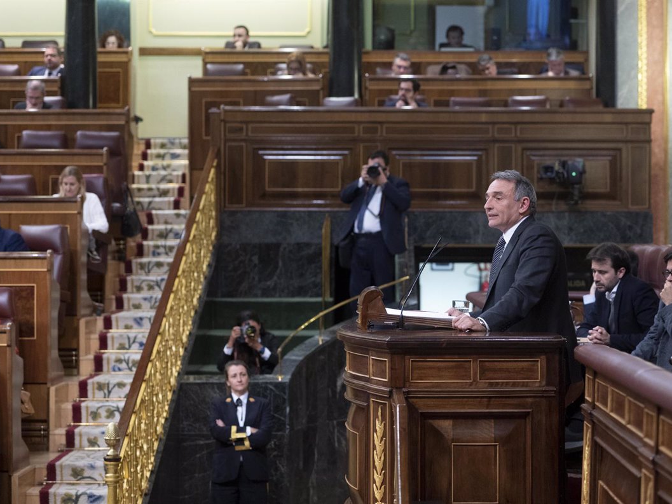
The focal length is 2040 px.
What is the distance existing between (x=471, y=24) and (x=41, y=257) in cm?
1492

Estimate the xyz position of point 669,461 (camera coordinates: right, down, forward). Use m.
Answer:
(0.66, 0.42, 4.07)

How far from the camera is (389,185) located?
14.0 meters

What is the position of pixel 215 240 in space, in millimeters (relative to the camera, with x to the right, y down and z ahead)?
(-939, -89, 15842)

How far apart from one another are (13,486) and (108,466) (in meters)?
1.49

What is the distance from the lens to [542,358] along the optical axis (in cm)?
591

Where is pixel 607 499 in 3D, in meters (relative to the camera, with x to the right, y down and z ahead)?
(0.67, 0.61, 5.05)

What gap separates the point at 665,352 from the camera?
7.28 m

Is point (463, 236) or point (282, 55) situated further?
point (282, 55)

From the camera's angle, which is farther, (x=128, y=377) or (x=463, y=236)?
(x=463, y=236)

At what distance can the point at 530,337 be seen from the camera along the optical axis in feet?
19.3

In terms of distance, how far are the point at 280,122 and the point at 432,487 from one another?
10819 millimetres

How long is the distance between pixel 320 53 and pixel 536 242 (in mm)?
16088

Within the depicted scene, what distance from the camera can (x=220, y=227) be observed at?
16326 millimetres

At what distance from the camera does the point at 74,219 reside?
13.0 metres

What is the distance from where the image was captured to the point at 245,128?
16545mm

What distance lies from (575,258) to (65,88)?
4.77m

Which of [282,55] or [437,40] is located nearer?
[282,55]

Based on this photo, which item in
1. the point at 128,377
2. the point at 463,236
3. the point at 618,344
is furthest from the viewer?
the point at 463,236

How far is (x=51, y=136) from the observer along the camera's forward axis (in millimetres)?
16620

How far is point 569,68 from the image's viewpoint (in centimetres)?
2104

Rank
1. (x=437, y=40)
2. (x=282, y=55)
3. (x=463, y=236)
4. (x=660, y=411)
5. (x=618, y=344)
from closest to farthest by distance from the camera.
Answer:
1. (x=660, y=411)
2. (x=618, y=344)
3. (x=463, y=236)
4. (x=282, y=55)
5. (x=437, y=40)

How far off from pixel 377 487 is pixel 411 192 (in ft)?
34.7
